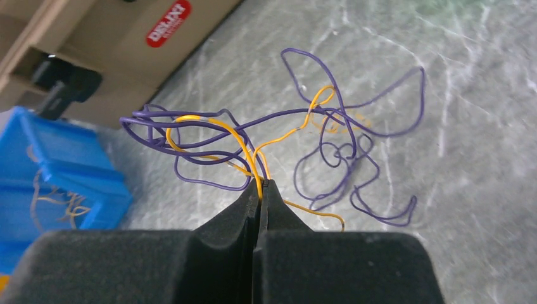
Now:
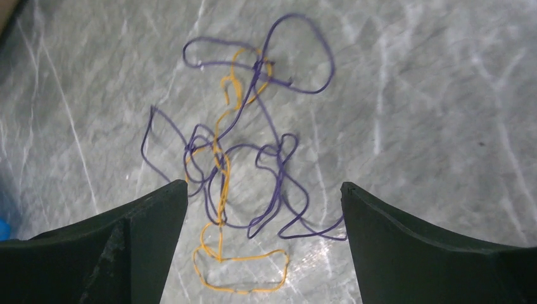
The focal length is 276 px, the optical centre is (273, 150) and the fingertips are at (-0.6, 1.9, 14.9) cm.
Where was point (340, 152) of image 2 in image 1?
[408, 154]
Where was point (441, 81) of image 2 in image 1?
[500, 100]
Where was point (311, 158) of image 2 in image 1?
[382, 157]
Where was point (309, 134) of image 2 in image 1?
[382, 139]
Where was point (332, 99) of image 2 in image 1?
[404, 113]
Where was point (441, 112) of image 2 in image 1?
[501, 124]
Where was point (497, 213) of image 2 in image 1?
out of view
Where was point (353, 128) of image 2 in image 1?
[420, 135]
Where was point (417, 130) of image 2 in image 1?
[478, 138]
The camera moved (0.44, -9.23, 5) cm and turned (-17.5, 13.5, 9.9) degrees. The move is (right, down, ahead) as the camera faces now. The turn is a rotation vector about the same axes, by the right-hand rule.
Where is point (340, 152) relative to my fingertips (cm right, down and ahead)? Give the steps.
Same point in image 1: (408, 154)
Lens distortion: small
With the camera's turn undone = (408, 154) rotated by (17.5, -13.5, -9.9) degrees = (331, 53)
Disparity in y = 53 - 152 = -99 px
Pixels from centre = 53 - 150 = -97 px
Depth = (focal length * move down - pixels from centre * move ahead) / disparity = (276 * (-9.23) - (-97) * 5) / (-99) = (-2547.48 - (-485)) / (-99) = -2062.48 / (-99) = 20.8 cm
Right of the camera = (x - centre x) * depth / focal length = (340 - 273) * 20.8 / 276 = 5.0 cm
Down from the camera = (y - centre y) * depth / focal length = (152 - 150) * 20.8 / 276 = 0.2 cm
From the fingertips = (right, down, depth) - fingertips = (5.0, 0.2, 20.8) - (-0.6, 1.9, 14.9) = (5.6, -1.7, 5.9) cm
Between the fingers? no
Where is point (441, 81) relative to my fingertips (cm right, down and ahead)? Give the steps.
Same point in image 1: (500, 100)
Lens distortion: small
With the camera's turn undone = (500, 100) rotated by (17.5, -13.5, -9.9) degrees = (409, -13)
Disparity in y = -13 - 81 = -94 px
Pixels from centre = -13 - 150 = -163 px
Depth = (focal length * move down - pixels from centre * move ahead) / disparity = (276 * (-9.23) - (-163) * 5) / (-94) = (-2547.48 - (-815)) / (-94) = -1732.48 / (-94) = 18.4 cm
Right of the camera ≈ 11.3 cm
Down from the camera ≈ -4.7 cm
From the fingertips = (right, down, depth) - fingertips = (11.3, -4.7, 18.4) - (-0.6, 1.9, 14.9) = (11.9, -6.6, 3.5) cm
Between the fingers? no
